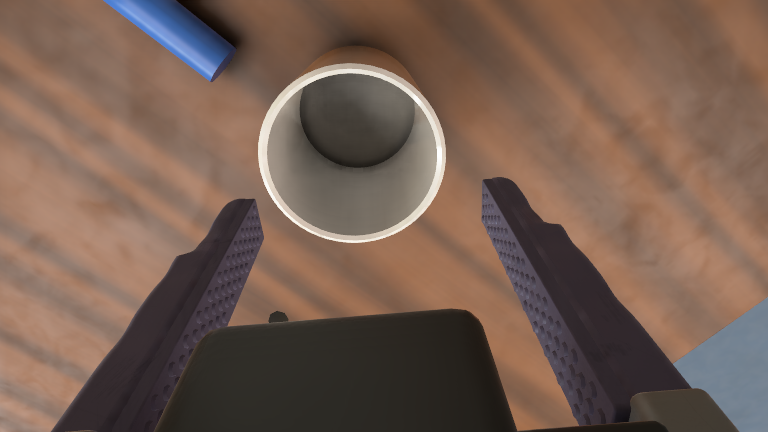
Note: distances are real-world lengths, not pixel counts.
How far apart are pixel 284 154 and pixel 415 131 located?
0.087 m

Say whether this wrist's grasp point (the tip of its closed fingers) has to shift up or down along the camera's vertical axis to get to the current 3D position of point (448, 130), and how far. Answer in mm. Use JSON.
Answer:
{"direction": "up", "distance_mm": 55}

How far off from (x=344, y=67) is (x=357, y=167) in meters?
0.123

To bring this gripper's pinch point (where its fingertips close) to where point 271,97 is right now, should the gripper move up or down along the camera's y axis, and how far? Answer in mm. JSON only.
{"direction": "up", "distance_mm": 74}

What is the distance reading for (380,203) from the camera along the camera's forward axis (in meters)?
0.256

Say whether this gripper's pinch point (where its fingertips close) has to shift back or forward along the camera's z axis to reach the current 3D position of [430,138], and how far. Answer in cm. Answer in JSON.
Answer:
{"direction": "forward", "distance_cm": 6.2}

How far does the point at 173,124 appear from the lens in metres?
0.302

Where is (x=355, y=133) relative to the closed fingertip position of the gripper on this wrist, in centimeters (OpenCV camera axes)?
(-1.4, -5.2, 13.3)

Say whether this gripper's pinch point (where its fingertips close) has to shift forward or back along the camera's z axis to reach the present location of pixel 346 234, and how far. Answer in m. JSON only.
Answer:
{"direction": "forward", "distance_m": 0.060}

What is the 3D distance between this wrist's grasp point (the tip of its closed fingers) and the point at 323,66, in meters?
0.070

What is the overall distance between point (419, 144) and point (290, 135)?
7.4cm

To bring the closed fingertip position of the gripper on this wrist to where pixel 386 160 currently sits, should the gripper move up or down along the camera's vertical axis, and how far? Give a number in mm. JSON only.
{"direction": "up", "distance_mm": 35}

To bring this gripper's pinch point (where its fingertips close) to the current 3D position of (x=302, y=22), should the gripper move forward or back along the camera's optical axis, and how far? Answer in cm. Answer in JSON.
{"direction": "forward", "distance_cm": 10.9}

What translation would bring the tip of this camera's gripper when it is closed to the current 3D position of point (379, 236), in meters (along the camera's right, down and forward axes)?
(0.003, 0.013, 0.059)

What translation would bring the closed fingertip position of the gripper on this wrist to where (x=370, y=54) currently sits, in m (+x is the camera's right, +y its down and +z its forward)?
(-0.002, -0.081, 0.069)

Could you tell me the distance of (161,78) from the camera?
0.289m

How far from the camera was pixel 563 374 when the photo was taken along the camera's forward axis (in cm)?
9.8

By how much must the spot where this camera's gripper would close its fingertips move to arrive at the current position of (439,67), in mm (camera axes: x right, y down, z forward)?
(40, -92, 123)

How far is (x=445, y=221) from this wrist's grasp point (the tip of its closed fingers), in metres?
0.178

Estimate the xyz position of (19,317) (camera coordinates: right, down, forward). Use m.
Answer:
(-0.289, 0.081, 0.365)
